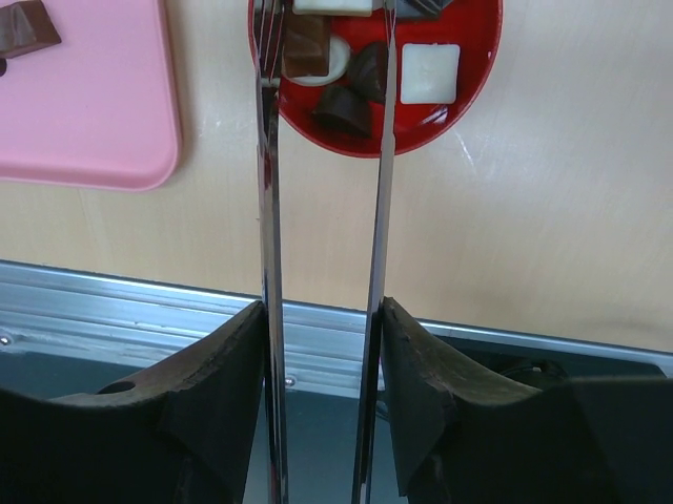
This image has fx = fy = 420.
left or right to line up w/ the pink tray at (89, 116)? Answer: Left.
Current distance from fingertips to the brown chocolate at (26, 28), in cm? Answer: Approximately 20.7 centimeters.
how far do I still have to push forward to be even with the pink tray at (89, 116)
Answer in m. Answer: Approximately 0.136 meters.
